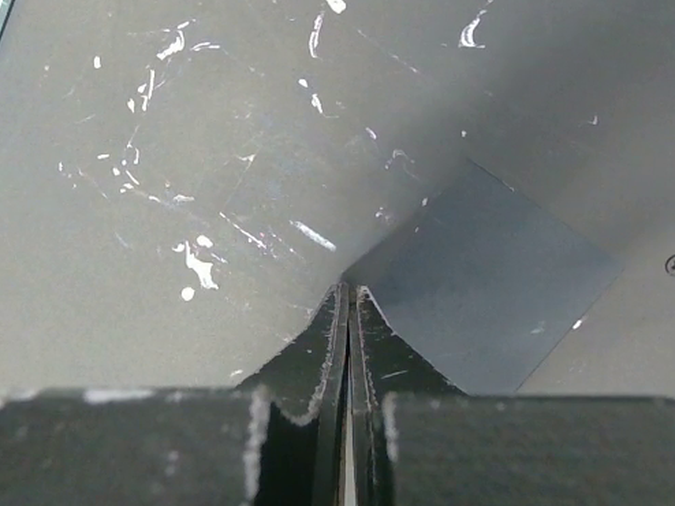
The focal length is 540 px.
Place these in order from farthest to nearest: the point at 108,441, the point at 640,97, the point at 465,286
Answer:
the point at 465,286
the point at 640,97
the point at 108,441

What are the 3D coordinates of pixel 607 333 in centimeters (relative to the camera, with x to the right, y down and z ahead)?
(7.2, 2.1, 14.1)

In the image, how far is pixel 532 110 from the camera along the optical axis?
12.6 centimetres

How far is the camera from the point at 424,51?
0.125 metres

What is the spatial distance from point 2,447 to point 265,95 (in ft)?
0.374

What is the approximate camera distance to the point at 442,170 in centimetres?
13.4

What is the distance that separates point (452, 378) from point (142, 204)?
9.7 cm

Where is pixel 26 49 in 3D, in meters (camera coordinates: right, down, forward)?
(-0.081, -0.053, 0.138)

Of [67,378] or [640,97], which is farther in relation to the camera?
[67,378]

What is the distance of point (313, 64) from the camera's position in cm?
13.0

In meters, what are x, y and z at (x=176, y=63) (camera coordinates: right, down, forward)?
(-0.041, -0.048, 0.135)

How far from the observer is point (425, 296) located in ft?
0.476

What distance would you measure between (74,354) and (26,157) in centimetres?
5.6

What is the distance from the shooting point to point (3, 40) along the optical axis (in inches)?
5.45

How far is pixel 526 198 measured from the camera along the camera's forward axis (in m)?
0.133

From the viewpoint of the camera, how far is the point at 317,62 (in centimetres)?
13.0

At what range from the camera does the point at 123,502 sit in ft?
0.101

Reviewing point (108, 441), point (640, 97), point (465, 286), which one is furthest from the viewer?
point (465, 286)

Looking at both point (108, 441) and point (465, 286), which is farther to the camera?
point (465, 286)

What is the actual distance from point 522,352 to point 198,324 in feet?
0.292

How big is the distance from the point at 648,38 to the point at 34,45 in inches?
5.92

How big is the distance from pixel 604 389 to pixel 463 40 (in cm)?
10.0

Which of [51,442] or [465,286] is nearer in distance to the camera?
[51,442]
